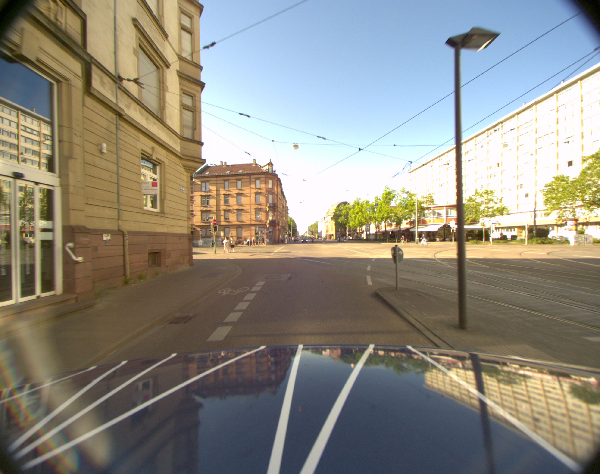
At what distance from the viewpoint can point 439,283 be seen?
8.61m

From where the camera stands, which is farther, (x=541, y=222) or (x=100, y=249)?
(x=541, y=222)

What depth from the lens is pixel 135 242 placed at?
23.9 ft

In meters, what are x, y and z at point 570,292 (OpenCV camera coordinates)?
(8.66, 1.72, 6.79)

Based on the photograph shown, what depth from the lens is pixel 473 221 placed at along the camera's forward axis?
38.0 metres

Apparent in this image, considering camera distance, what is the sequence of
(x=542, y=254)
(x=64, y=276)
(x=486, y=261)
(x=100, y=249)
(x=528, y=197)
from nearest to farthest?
(x=64, y=276) < (x=100, y=249) < (x=486, y=261) < (x=542, y=254) < (x=528, y=197)

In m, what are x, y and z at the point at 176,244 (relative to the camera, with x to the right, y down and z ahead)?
(-5.72, 0.23, 9.65)

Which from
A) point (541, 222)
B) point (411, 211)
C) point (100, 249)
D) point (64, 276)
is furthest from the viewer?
point (541, 222)

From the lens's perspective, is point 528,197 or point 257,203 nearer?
point 257,203

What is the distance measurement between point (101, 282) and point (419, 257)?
23.1 meters

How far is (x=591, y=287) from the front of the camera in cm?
739

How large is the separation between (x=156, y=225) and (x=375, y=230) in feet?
257

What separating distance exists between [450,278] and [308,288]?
6796mm

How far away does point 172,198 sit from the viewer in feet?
31.5

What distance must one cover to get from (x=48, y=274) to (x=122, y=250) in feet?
7.72

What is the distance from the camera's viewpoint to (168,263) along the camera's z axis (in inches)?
358

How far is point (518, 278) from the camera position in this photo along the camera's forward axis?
9.31 metres

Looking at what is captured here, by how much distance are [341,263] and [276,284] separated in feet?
34.5

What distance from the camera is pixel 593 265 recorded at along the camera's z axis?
12718mm

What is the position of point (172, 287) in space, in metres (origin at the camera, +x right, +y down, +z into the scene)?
(-4.39, 1.66, 7.21)

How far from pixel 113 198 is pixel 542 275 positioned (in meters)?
17.5

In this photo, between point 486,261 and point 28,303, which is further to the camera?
point 486,261

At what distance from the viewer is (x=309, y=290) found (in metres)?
8.37
